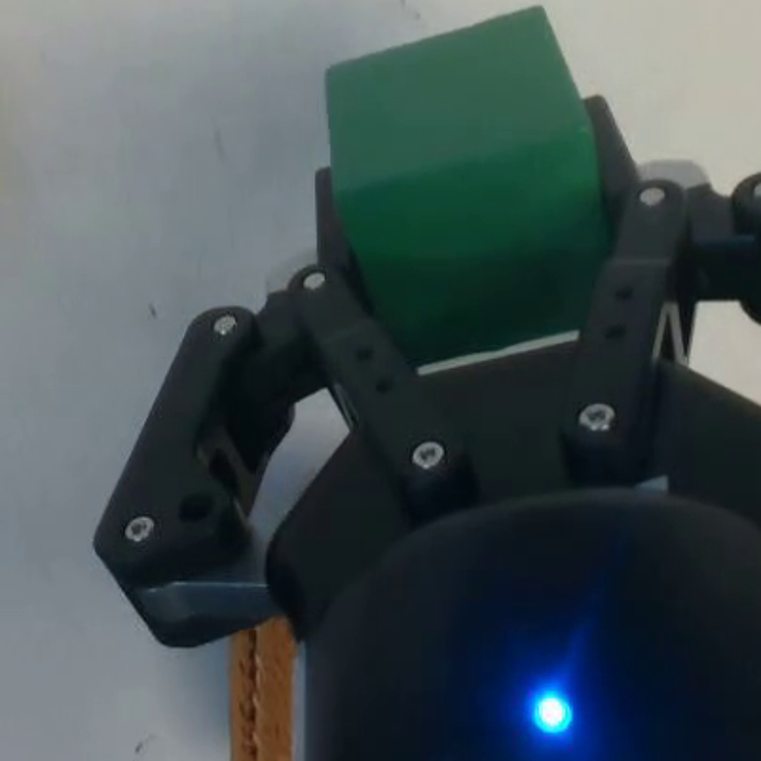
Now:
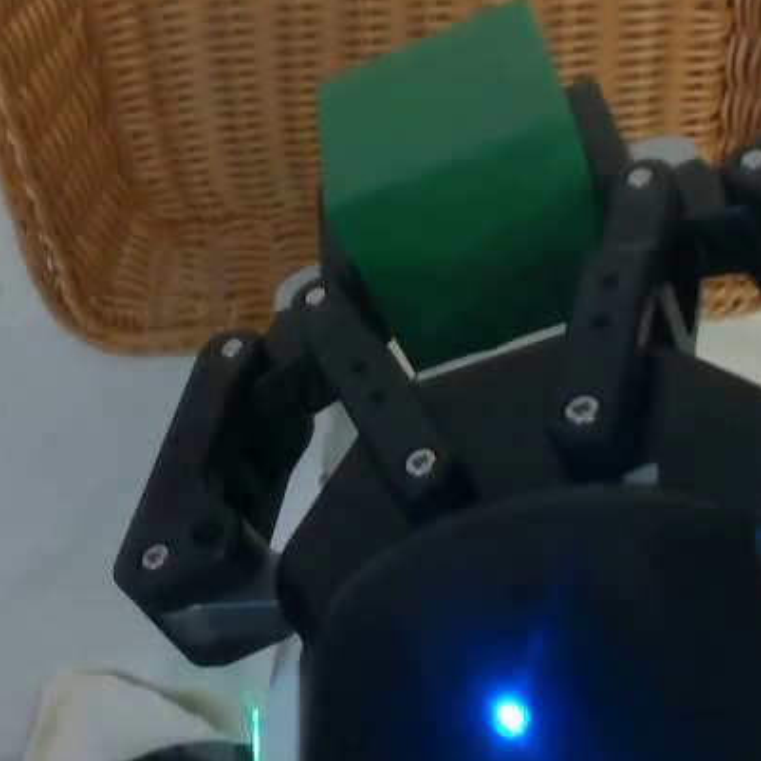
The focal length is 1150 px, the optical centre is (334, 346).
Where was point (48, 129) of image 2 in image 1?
[274, 681]
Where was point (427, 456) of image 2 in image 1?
moved
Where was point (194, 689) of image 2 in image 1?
out of view
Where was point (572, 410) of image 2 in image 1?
moved
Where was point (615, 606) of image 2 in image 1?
on the gripper
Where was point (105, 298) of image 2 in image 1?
out of view
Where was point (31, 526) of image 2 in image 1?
out of view
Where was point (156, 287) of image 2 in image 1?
out of view
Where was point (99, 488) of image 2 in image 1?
out of view
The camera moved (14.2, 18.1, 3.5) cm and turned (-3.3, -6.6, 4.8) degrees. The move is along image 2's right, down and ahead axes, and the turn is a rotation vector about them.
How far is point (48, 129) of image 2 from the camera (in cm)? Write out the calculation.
Match in image 1: (274, 681)
Lens distortion: small
Corrected for the turn = (274, 681) rotated by (3.3, 6.6, -4.8) degrees = (432, 609)
Shift in y = 609 − 129 = 480 px
Pixels from centre = 609 − 346 = 263 px
Depth = (focal length × move down − pixels from centre × move ahead) / shift = (1150 × 18.1 − 263 × 3.5) / 480 = (20815 − 920.5) / 480 = 19894.5 / 480 = 41.4 cm
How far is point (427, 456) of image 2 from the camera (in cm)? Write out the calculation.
Match in image 1: it moved, so can't triangulate
Depth ≈ 13.9 cm
